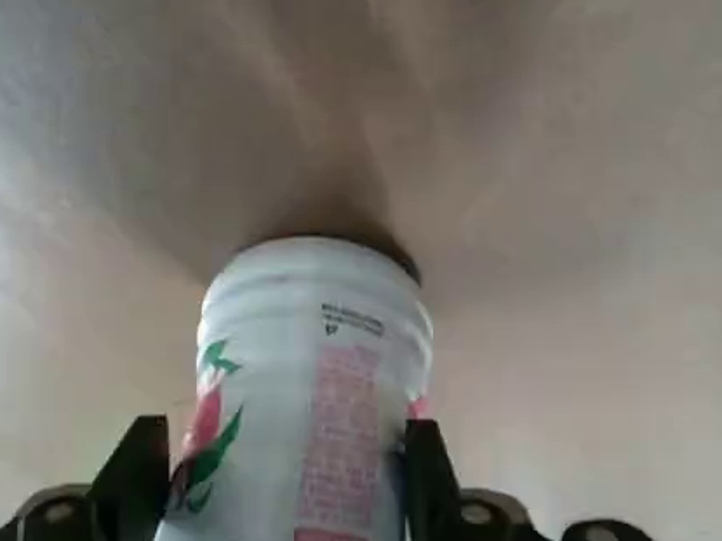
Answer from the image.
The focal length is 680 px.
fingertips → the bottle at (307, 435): 0.025 m
